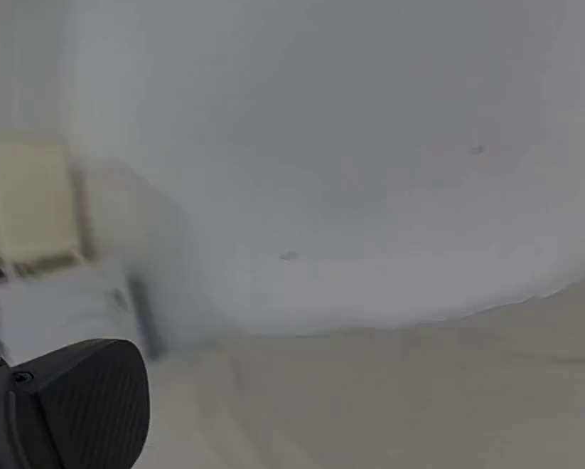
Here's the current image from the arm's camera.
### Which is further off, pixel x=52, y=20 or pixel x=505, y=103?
Pixel x=52, y=20.

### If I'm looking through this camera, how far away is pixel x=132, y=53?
Approx. 4.8 ft.

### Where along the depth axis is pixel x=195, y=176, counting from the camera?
Approx. 4.6 ft.

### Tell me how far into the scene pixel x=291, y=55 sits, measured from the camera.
Approx. 4.0 ft.

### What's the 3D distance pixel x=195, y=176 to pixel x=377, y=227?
Approx. 2.2 ft.

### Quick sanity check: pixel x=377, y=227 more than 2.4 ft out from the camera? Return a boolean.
True

